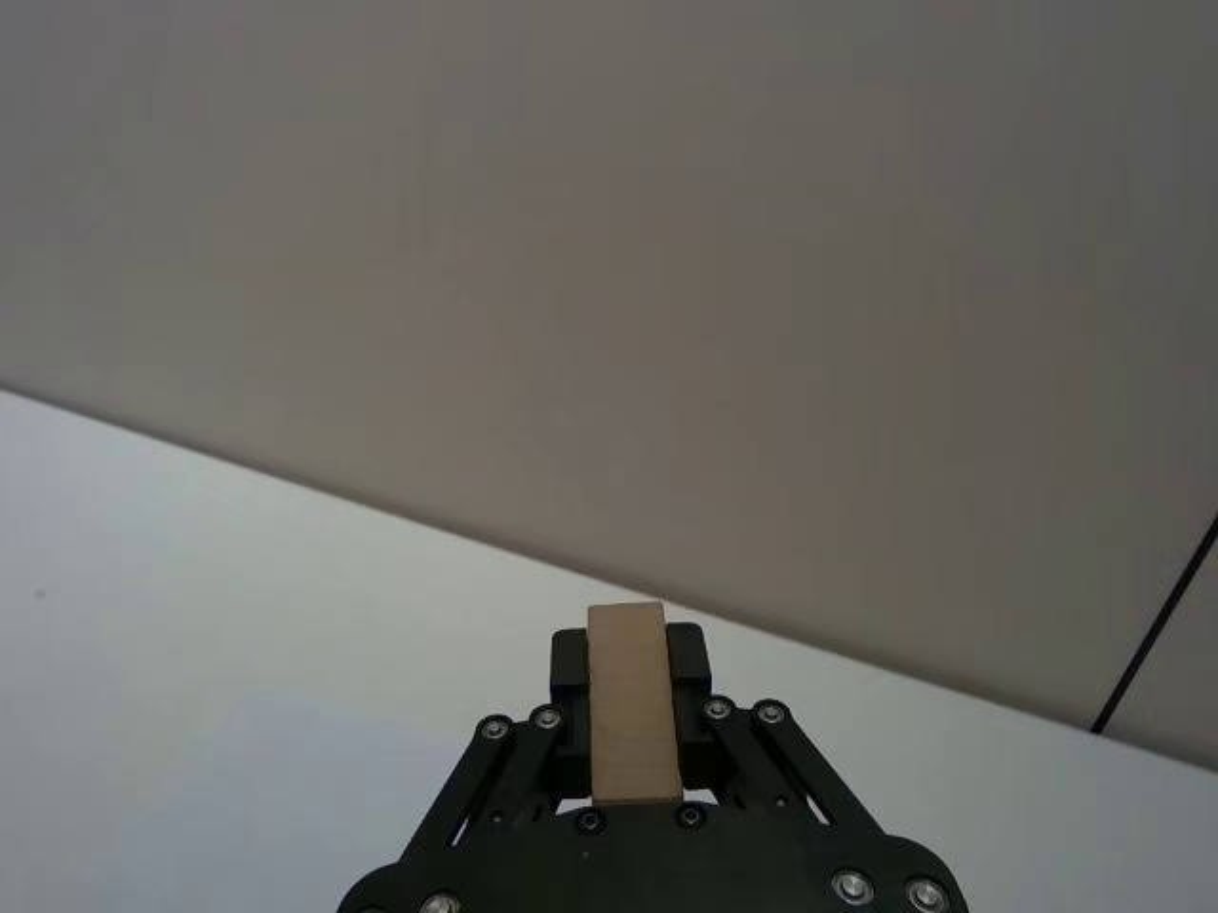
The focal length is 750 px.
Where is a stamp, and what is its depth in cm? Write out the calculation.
Position in the image: (632, 725)
Opposite edges: (591, 706), (673, 701)
Apparent size = √((673 − 591)² + (706 − 701)²) = 82 px
Physical size ≈ 1.6 cm
Depth = focal length × physical size / apparent size = 750 × 1.6 / 82 = 14.6 cm
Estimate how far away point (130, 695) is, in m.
0.320
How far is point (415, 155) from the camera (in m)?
0.400
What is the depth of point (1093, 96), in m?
0.302
